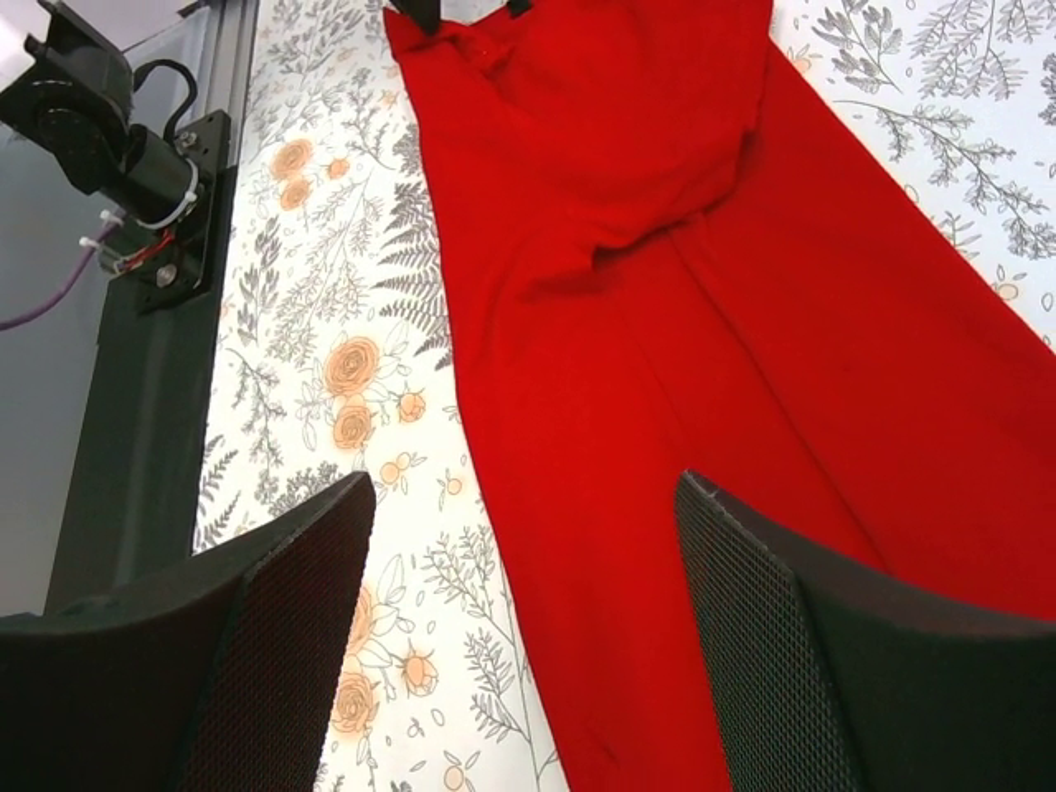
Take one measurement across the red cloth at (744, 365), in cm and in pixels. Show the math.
Physical span ≈ 24.4 cm
Edges: (464, 419), (1012, 314)
Span in the image = √((1012 − 464)² + (419 − 314)²) = 558 px
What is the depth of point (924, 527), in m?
0.242
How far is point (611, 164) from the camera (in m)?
0.357
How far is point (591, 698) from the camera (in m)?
0.261
